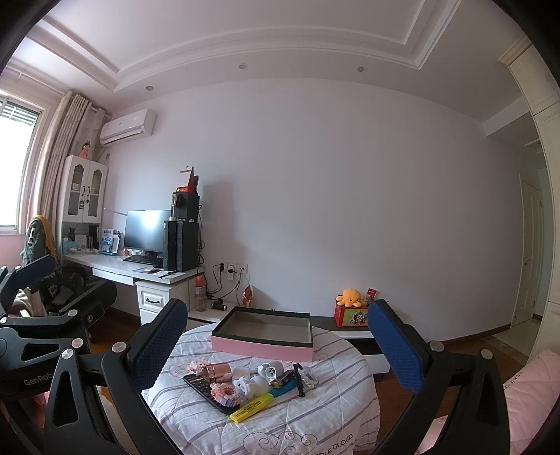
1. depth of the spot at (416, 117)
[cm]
153.3 cm
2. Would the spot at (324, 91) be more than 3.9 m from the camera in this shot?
no
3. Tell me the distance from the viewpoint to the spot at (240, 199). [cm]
170.1 cm
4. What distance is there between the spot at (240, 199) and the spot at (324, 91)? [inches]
51.1 in
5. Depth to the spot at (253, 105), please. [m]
1.702 m
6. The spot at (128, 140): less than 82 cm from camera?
no
